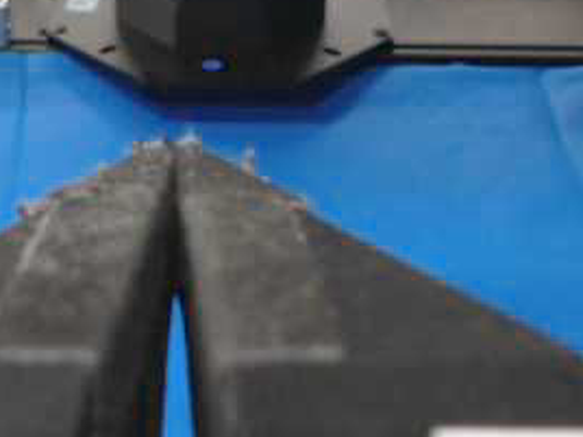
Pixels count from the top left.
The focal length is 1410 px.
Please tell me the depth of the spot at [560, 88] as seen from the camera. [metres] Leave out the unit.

0.649

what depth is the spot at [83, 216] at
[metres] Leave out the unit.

0.120

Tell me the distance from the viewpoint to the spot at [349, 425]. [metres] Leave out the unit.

0.081

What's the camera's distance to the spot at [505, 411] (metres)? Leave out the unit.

0.082

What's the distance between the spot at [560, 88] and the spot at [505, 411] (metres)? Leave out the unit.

0.582

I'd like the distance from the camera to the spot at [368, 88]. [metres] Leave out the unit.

0.643

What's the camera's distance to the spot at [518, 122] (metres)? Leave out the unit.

0.620

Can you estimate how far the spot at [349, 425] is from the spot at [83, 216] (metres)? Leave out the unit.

0.046

